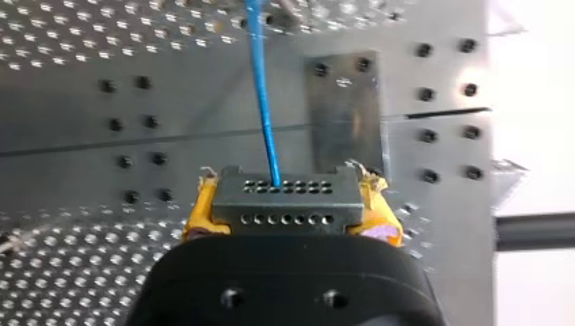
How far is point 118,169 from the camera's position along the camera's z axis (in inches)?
13.51

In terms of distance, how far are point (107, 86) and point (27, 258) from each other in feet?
0.58

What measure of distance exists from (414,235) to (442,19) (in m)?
0.17

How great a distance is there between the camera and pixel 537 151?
33.4 cm

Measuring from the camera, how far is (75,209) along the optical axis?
35.6cm

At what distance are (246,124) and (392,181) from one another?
0.13 meters

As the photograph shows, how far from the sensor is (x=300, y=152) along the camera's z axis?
13.30 inches

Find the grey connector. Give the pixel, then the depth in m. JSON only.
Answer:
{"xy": [285, 201], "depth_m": 0.113}

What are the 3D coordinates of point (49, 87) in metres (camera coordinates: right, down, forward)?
(-0.199, -0.072, 0.340)

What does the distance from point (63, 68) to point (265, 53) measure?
0.17m

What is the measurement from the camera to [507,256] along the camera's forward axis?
35.7 cm

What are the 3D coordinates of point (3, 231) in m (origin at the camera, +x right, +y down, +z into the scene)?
(-0.259, 0.052, 0.370)

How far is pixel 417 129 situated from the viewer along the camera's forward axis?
12.57 inches

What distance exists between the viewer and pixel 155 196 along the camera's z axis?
1.126 feet

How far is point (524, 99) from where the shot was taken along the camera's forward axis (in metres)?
0.33
